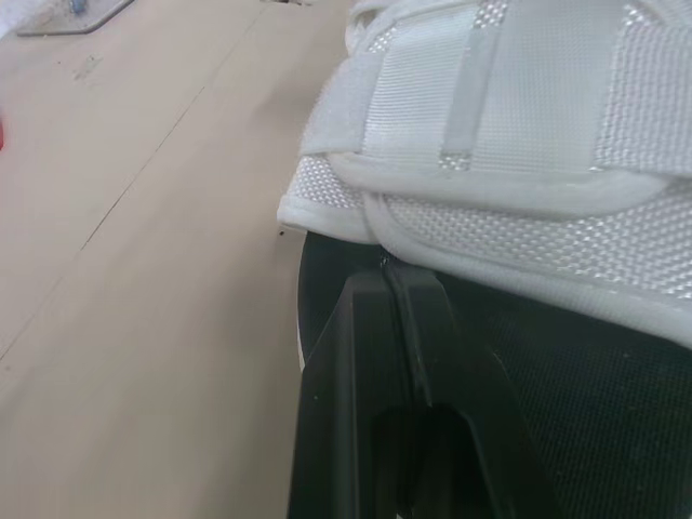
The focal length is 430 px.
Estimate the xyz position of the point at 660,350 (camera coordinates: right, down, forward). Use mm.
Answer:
(59, 17, 79)

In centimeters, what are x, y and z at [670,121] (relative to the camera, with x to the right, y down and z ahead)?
(6.1, -2.6, 7.9)

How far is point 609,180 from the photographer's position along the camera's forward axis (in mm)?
80

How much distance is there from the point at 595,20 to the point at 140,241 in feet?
0.648

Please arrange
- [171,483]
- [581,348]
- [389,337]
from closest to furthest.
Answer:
[389,337] → [581,348] → [171,483]

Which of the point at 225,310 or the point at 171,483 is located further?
the point at 225,310

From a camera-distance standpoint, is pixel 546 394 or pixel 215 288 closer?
pixel 546 394

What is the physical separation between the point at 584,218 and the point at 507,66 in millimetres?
38

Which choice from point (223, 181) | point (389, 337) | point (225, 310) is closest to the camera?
point (389, 337)

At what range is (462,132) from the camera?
3.67 inches

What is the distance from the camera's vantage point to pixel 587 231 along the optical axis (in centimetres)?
8.0

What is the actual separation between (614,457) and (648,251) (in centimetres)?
3.7

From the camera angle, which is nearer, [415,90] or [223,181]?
[415,90]

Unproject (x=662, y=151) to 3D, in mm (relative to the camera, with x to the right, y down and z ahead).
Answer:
(58, -20, 78)

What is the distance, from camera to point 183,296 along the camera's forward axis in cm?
16.9

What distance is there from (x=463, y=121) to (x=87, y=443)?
0.153m

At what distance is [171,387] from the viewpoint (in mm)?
142

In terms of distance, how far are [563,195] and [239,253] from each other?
5.01 inches

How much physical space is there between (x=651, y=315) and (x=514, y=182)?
1.34 inches

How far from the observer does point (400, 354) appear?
61 mm

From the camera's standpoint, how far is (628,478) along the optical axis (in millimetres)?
71

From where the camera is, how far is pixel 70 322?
0.187m

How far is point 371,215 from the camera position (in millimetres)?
102
